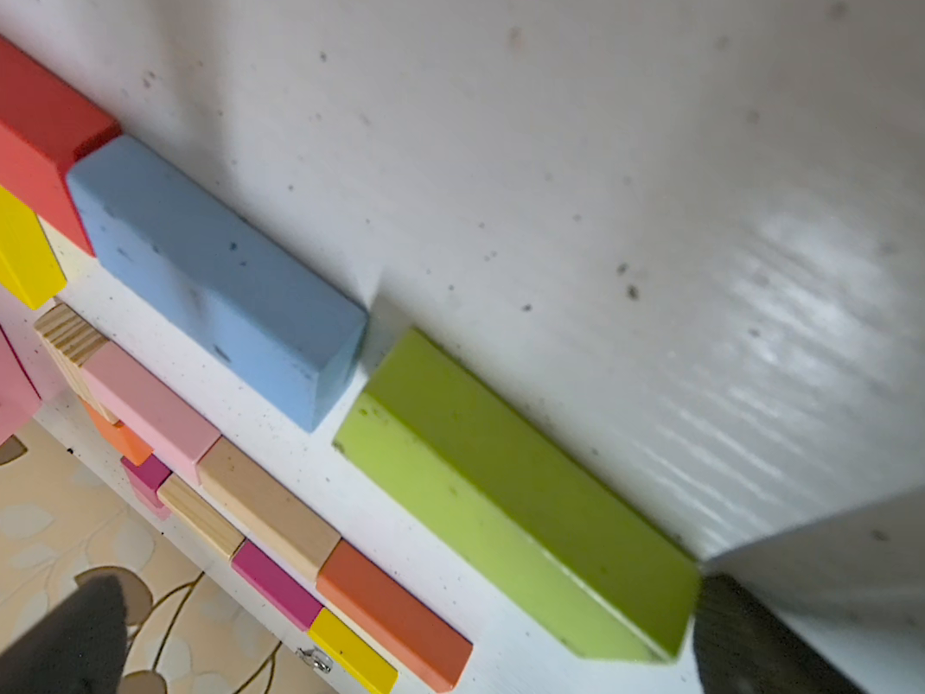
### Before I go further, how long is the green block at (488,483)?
approx. 0.058 m

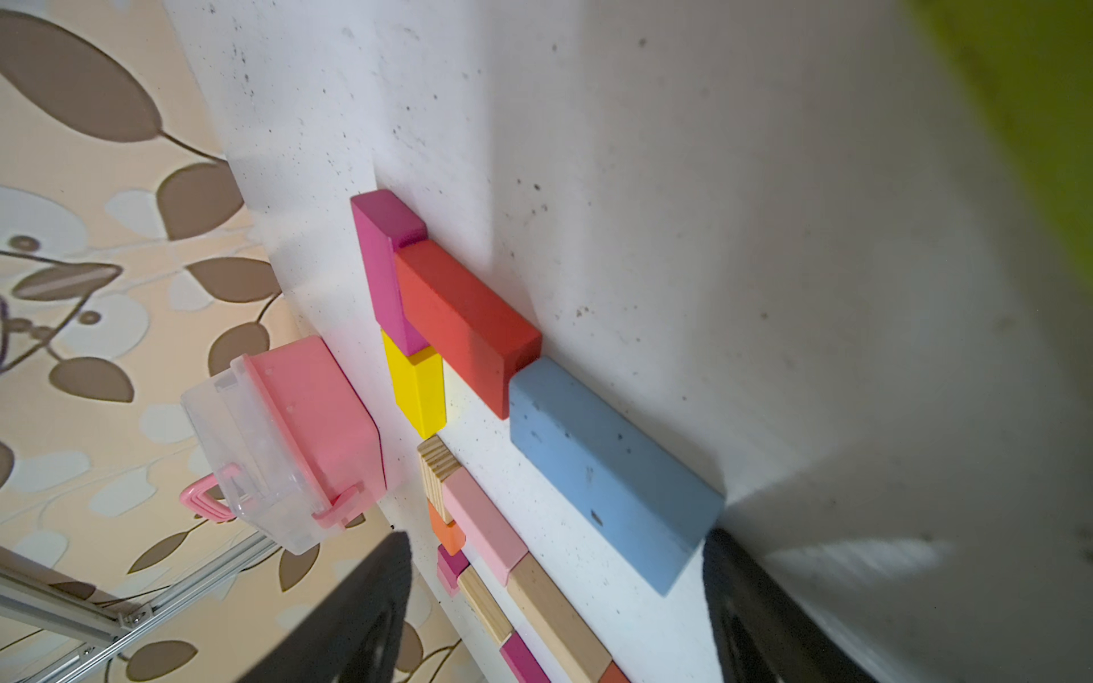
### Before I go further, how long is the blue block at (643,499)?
approx. 0.058 m

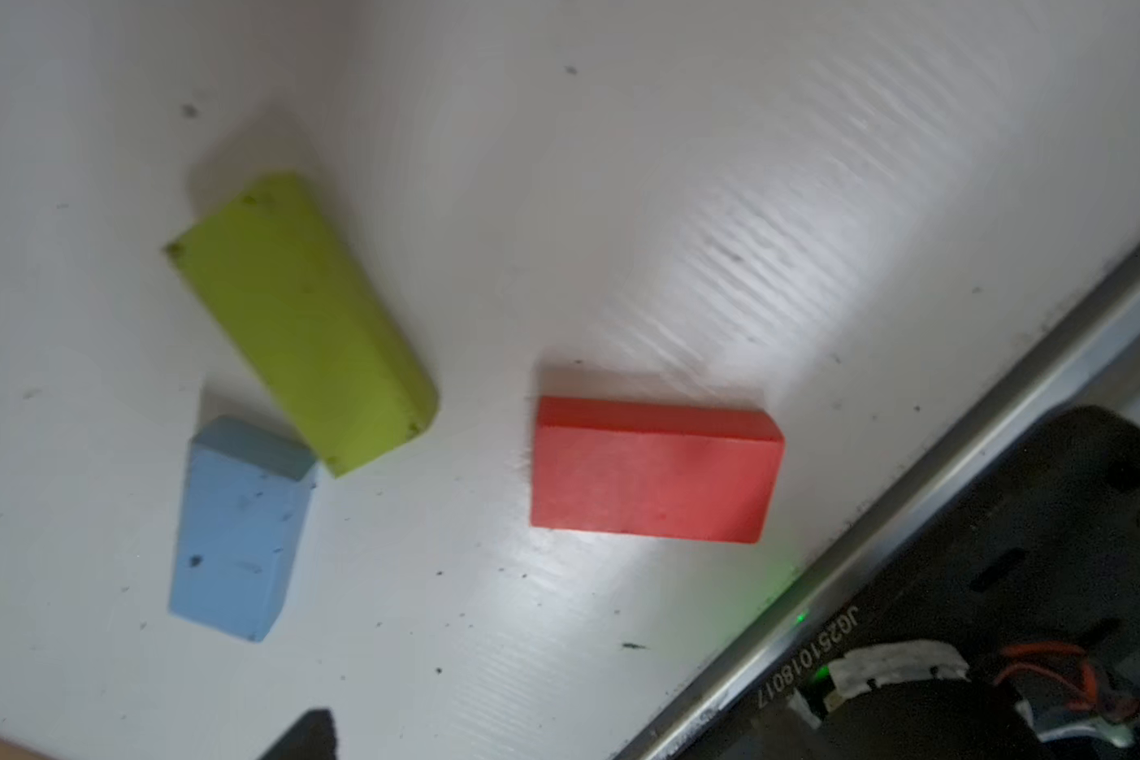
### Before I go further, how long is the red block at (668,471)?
approx. 0.062 m

